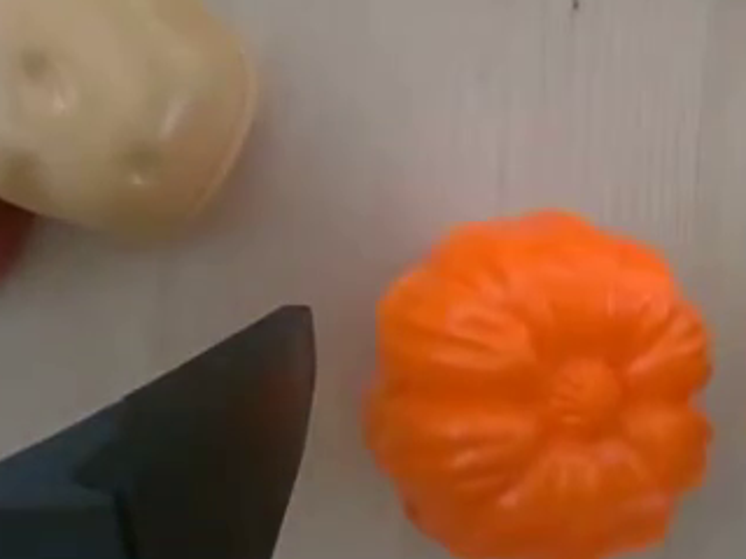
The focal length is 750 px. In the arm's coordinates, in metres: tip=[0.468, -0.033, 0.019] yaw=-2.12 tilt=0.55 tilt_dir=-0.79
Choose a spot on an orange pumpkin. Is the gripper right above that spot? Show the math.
Orange pumpkin: at (539, 432)
Where the gripper would land: (519, 352)
Offset right in the picture ≈ 0.000 m
Offset up in the picture ≈ -0.010 m
Picture right, in the arm's axes = (cos(yaw), sin(yaw)) = (cos(-2.12), sin(-2.12)) = (-0.522, -0.853)
Picture up, in the arm's axes = (-sin(yaw), cos(yaw)) = (0.853, -0.522)
Move = offset right × picture right + offset up × picture up = 0.000 × (-0.522, -0.853) + (-0.010) × (0.853, -0.522) = (-0.009, 0.005) m
Goal = tip + move = (0.468, -0.033) + (-0.009, 0.005) = (0.459, -0.028) m
Length of the move = √((-0.009)² + 0.005²) = 0.010 m
Lined up (within 0.02 m)? 0.010 < 0.02, so yes
